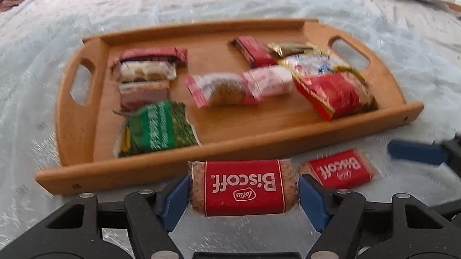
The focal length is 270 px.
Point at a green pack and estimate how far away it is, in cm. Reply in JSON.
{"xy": [160, 125], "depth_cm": 20.5}
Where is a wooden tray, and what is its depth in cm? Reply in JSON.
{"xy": [263, 124], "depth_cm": 25.1}
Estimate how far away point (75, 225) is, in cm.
7.7
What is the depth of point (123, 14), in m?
0.465
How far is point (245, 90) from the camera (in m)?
0.257
